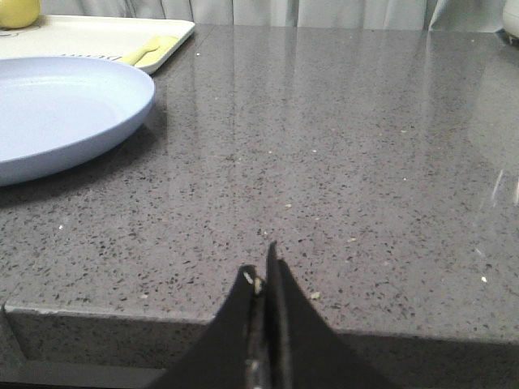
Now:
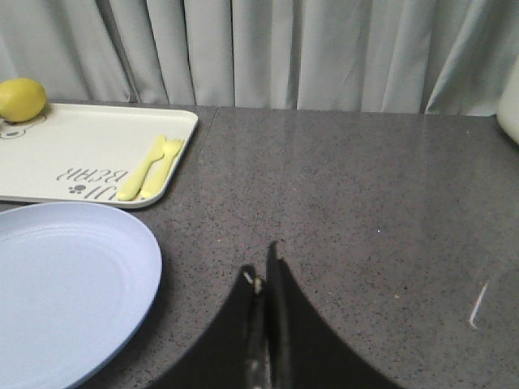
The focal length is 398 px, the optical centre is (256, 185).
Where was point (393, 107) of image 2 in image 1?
[396, 25]
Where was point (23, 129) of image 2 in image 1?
[16, 32]
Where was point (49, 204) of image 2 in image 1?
[37, 57]
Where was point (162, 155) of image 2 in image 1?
[157, 47]
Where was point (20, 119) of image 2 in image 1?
[14, 24]
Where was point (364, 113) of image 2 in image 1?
[367, 29]
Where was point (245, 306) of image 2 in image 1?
on the gripper
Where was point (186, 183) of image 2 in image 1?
[181, 65]
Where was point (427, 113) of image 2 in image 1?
[431, 29]
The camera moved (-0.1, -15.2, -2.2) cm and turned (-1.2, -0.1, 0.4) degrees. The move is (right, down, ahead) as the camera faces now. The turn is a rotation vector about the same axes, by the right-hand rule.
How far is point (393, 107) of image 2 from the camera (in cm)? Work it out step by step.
Match in image 1: (396, 25)
Lens distortion: small
With the camera's turn undone = (396, 25) rotated by (1.2, 0.1, -0.4) degrees = (397, 14)
Parallax in y = 14 - 107 = -93 px
Pixels from centre = 14 - 185 = -171 px
Depth = (focal length * move down - pixels from centre * move ahead) / parallax = (398 * (-15.2) - (-171) * (-2.2)) / (-93) = (-6049.6 - 376.2) / (-93) = -6425.8 / (-93) = 69.1 cm
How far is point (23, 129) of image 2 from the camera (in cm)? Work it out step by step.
Match in image 1: (16, 32)
Lens distortion: small
With the camera's turn undone = (16, 32) rotated by (1.2, 0.1, -0.4) degrees = (14, 24)
Parallax in y = 24 - 129 = -105 px
Pixels from centre = 24 - 185 = -161 px
Depth = (focal length * move down - pixels from centre * move ahead) / parallax = (398 * (-15.2) - (-161) * (-2.2)) / (-105) = (-6049.6 - 354.2) / (-105) = -6403.8 / (-105) = 61.0 cm
